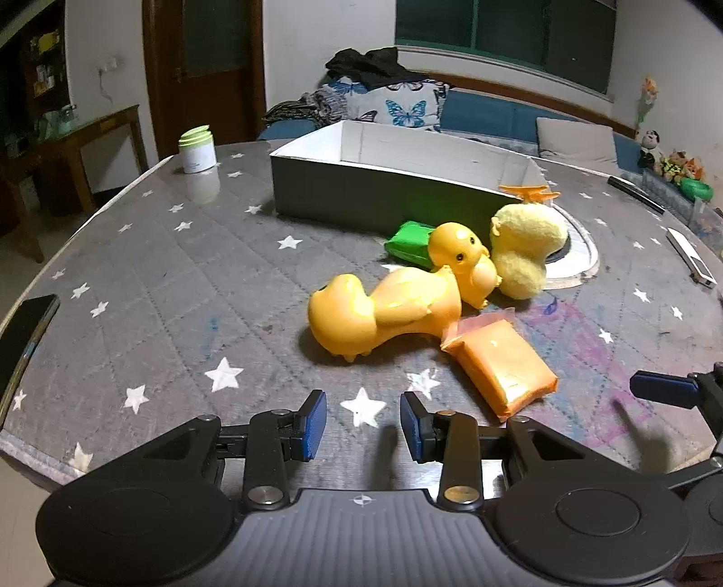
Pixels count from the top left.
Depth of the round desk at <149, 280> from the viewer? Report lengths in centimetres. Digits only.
27.1
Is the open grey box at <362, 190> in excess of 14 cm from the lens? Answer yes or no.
Yes.
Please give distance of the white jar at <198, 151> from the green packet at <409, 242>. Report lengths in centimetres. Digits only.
43.6
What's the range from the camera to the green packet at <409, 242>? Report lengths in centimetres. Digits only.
27.5
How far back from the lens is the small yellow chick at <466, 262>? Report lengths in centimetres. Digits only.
20.7
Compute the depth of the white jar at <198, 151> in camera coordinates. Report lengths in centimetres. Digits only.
47.2
